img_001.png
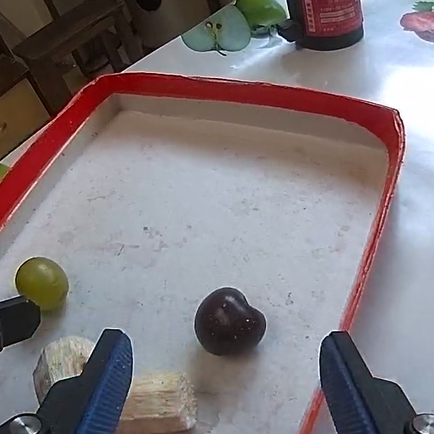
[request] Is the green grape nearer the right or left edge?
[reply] Left.
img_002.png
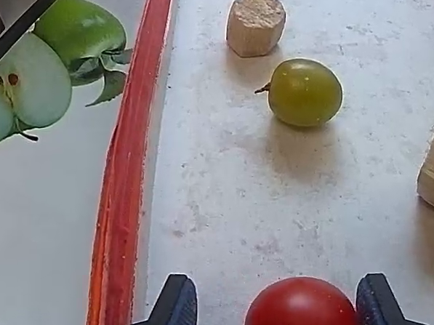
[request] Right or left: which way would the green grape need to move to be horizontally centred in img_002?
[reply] Left.
